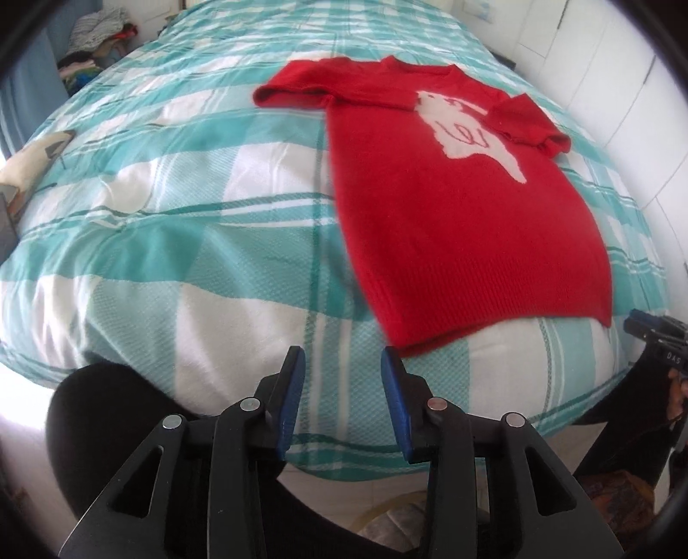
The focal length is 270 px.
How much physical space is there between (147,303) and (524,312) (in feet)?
0.818

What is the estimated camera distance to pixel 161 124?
0.248m

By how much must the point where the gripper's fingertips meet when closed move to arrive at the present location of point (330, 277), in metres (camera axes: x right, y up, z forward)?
(-0.006, 0.039, 0.027)

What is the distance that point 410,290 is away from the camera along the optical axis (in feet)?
0.506

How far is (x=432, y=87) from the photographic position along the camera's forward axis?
1.086 ft

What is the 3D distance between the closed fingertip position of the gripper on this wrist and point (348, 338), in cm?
1.3

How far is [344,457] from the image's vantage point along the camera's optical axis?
12.9 centimetres

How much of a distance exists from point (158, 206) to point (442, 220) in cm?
24.4

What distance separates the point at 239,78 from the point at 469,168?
0.360m

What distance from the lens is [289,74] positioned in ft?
0.889

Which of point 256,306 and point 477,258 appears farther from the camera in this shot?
point 477,258

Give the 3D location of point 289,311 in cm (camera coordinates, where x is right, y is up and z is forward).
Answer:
(-2.8, -1.4, 14.2)

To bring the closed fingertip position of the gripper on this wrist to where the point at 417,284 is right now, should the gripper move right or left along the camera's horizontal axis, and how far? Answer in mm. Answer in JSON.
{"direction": "right", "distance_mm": 47}

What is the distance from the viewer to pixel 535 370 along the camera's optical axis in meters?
0.144

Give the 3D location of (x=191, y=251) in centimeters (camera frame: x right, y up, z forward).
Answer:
(-9.6, 2.1, 15.0)

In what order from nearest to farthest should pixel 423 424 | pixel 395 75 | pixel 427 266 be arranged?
1. pixel 423 424
2. pixel 427 266
3. pixel 395 75

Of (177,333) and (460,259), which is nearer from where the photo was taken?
(177,333)

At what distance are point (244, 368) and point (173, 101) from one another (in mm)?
419

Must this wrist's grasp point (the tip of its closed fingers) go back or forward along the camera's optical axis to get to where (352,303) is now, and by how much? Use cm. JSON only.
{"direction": "forward", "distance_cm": 2.0}

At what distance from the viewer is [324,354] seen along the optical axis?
137 millimetres

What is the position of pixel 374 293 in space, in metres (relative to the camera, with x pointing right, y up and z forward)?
(0.019, -0.005, 0.150)

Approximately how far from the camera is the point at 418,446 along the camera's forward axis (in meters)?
0.063

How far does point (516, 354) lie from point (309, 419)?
0.455 ft

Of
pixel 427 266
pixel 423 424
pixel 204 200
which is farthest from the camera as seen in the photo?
pixel 204 200

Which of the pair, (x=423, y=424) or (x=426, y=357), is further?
(x=426, y=357)

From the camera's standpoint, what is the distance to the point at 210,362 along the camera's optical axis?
120 millimetres

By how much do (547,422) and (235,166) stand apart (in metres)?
0.335
